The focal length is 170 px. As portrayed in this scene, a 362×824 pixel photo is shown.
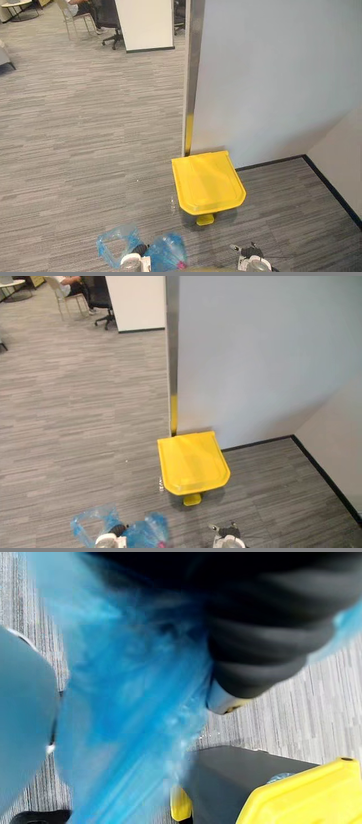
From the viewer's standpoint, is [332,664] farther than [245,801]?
Yes

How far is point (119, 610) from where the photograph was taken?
80mm

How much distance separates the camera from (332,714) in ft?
3.351

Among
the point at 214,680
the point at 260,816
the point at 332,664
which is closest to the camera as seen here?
the point at 214,680

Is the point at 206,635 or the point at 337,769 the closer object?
the point at 206,635

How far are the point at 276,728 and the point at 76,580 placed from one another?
93.0cm

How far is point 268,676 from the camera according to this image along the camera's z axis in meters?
0.053

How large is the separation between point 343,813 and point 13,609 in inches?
35.28

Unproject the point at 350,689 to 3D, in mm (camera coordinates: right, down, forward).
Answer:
(1083, -27, 1121)

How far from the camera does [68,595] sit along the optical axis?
8.8cm

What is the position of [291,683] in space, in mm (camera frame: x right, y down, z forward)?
(553, -54, 900)

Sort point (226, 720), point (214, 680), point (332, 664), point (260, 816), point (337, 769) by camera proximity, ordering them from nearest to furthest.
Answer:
point (214, 680)
point (260, 816)
point (337, 769)
point (226, 720)
point (332, 664)

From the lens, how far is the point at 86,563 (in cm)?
7.3

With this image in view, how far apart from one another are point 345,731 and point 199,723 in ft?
4.594

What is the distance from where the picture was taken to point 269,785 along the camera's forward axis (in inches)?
10.45

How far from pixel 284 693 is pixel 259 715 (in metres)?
0.205

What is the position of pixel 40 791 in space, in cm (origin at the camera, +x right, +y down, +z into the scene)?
(-41.7, 28.1, 48.8)

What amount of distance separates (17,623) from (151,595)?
2.113 ft

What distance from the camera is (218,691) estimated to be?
2.59 inches

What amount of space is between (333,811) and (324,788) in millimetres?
40

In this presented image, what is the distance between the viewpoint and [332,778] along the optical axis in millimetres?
293

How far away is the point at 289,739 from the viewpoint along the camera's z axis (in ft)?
2.836
